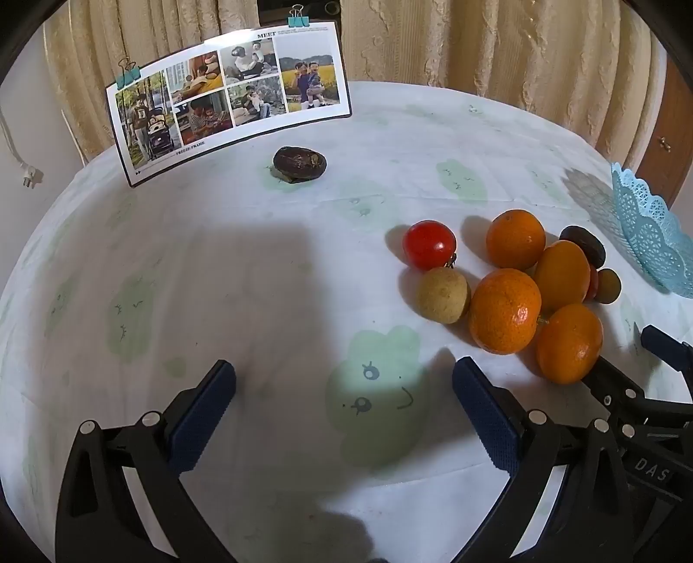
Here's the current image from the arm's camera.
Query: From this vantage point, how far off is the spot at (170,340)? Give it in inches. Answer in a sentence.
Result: Looking through the camera, the spot at (170,340) is about 4.8 in away.
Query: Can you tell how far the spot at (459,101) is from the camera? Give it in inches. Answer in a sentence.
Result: The spot at (459,101) has a depth from the camera of 13.5 in.
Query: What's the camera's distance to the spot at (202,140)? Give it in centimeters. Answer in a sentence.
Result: Seen from the camera, the spot at (202,140) lies at a depth of 24.5 cm.
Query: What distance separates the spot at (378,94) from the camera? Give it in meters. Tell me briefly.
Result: The spot at (378,94) sits 0.334 m from the camera.
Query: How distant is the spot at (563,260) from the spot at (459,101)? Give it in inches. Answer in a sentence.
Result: The segment joining the spot at (459,101) and the spot at (563,260) has a length of 15.2 in.
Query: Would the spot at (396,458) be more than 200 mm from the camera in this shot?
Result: No.
